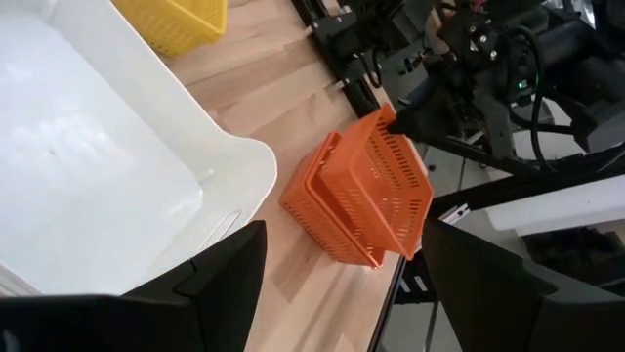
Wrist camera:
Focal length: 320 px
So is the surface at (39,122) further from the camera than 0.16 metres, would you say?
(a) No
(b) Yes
b
